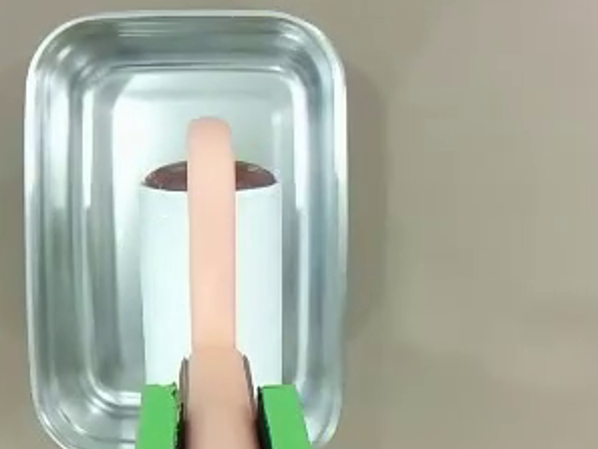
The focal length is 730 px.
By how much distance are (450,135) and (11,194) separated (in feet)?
0.698

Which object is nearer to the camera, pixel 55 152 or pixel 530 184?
pixel 55 152

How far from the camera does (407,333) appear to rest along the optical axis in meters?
0.347

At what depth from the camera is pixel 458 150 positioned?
0.345m

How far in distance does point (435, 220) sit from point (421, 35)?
0.089 m

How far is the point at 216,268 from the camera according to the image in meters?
0.158

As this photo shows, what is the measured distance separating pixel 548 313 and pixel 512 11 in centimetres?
14.9

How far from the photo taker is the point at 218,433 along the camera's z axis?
0.130 meters

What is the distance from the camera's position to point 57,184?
0.313 m

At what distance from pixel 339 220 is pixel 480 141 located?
102 mm

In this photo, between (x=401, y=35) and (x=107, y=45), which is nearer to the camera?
(x=107, y=45)

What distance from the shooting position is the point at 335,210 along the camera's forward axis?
287 mm

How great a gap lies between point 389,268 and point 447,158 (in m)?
0.060

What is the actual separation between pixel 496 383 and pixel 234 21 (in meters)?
0.211

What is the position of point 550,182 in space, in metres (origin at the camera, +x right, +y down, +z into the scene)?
(0.124, -0.021, 0.347)

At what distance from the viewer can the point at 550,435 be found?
0.352 meters

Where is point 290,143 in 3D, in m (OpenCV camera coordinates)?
(-0.003, -0.037, 0.334)

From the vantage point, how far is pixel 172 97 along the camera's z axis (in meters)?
0.335

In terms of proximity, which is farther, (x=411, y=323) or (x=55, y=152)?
(x=411, y=323)

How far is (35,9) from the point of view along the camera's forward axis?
0.333 metres

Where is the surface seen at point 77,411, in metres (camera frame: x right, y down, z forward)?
(-0.098, 0.083, 0.308)
